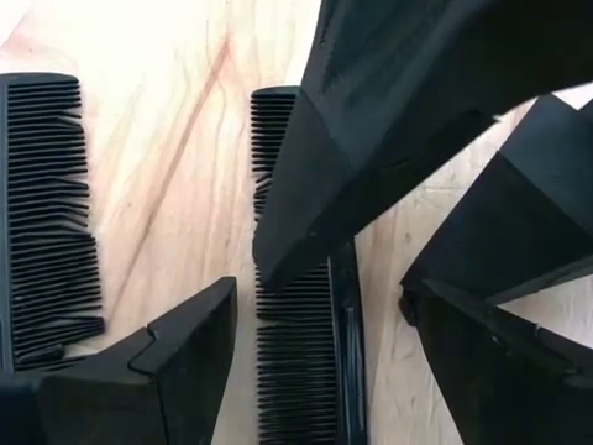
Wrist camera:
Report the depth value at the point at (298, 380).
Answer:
0.107 m
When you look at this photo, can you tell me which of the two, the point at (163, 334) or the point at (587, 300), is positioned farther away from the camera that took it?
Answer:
The point at (587, 300)
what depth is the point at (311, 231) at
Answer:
0.076 m
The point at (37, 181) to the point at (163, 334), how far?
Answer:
0.069 m
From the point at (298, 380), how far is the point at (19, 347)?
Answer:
0.071 m
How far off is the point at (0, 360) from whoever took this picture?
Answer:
0.095 m
